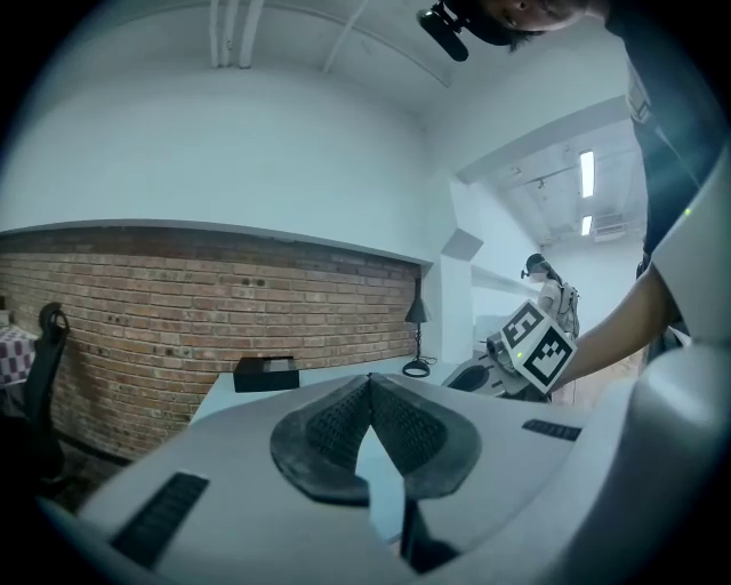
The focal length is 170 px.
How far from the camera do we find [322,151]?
81.4 cm

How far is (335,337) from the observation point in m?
0.925

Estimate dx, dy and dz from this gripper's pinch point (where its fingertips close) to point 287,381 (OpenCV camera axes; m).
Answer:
(-0.320, 0.305, 0.488)

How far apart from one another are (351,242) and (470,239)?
882mm

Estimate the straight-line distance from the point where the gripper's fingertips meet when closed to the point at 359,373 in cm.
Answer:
81.1

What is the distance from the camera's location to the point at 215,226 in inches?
23.14

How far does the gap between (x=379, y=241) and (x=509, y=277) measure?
2150 millimetres

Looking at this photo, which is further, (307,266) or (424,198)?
(424,198)

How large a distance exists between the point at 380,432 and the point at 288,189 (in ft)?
3.074

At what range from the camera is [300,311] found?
33.40 inches

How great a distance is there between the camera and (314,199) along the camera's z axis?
0.783 meters

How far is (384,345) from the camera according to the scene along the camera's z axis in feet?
3.534

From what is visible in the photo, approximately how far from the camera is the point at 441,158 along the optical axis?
46.77 inches

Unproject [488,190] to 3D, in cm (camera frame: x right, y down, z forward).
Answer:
(172.3, -141.9, 194.8)

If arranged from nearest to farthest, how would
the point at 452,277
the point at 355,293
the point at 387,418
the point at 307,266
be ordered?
the point at 387,418 < the point at 307,266 < the point at 355,293 < the point at 452,277

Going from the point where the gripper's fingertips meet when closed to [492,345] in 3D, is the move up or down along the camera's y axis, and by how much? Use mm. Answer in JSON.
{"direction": "down", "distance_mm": 21}

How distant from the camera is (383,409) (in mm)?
90

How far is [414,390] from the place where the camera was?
0.083 m

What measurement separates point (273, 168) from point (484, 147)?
4.476ft

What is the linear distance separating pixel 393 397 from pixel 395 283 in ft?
3.598

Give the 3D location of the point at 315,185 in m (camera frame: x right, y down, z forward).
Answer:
(-0.261, -0.537, 0.788)

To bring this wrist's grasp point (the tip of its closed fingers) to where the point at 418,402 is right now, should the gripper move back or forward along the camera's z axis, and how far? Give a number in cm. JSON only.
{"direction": "back", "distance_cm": 4.2}

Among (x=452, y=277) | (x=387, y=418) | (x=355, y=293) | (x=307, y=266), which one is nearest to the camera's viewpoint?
(x=387, y=418)

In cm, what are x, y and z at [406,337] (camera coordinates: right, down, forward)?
(27.6, 33.5, 117.2)

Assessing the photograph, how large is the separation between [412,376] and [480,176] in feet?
5.023

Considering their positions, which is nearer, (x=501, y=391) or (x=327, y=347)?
(x=501, y=391)

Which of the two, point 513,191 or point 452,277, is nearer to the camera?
point 452,277
